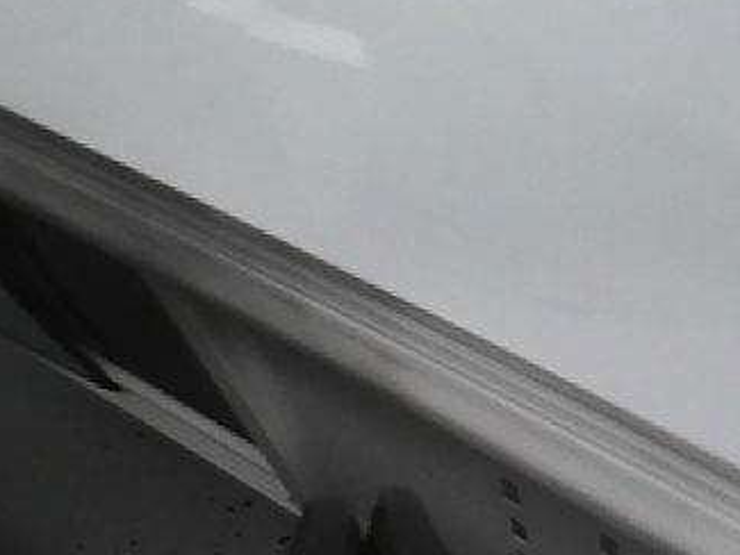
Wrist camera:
(1) Need depth of the spot at (x=153, y=5) from the camera.
Solution: 23.2 centimeters
(2) camera to the spot at (x=174, y=474) distance pls
Solution: 117.8 centimeters
(3) Looking at this photo, what's the depth of the spot at (x=679, y=328)?
Solution: 18.9 centimeters
(4) Is the camera more than 9 centimeters away from the spot at (x=670, y=417)? True or false?
Solution: True
